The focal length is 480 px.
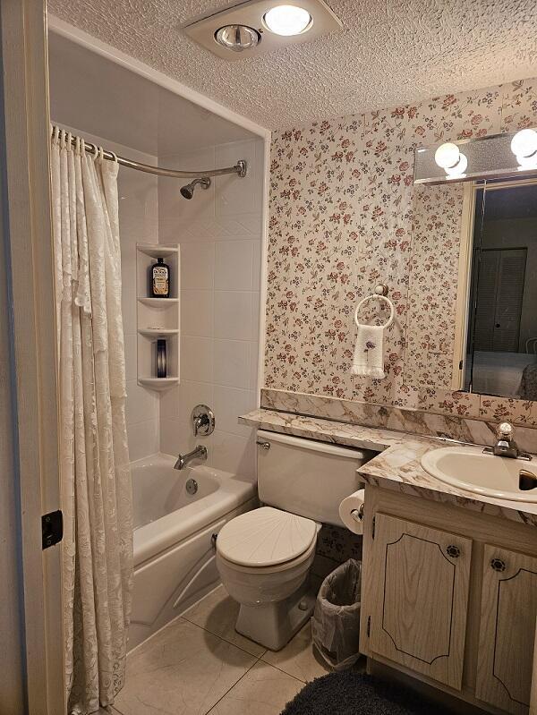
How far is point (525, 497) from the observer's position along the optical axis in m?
1.40

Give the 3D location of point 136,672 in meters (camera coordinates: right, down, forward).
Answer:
(-0.50, 1.20, 1.81)

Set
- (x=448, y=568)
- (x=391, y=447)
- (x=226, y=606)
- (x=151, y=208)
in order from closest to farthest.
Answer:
(x=448, y=568) < (x=391, y=447) < (x=226, y=606) < (x=151, y=208)

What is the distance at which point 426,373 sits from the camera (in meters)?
2.01

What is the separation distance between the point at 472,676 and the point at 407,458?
2.28 ft

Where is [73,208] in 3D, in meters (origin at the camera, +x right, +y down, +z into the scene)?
(-0.62, -0.47, 1.51)

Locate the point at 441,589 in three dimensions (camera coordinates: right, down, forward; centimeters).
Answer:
(56, 74, 153)

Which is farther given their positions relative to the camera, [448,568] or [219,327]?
[219,327]

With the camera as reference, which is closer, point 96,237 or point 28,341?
point 28,341

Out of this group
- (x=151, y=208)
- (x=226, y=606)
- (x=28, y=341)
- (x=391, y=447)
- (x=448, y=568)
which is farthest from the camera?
(x=151, y=208)

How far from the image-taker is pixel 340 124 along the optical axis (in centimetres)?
215

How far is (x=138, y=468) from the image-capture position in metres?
2.75

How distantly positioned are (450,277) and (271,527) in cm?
126

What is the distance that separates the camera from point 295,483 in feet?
7.10

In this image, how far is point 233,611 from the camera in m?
2.16

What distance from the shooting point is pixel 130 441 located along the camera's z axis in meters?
2.77

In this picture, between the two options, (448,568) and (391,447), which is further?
(391,447)

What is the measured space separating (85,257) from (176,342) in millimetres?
1263

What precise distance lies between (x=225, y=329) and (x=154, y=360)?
1.77 feet

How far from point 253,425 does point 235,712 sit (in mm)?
1107

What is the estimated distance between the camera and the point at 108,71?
1695 mm

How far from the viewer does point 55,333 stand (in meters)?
0.90

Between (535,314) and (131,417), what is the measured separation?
2.11 metres
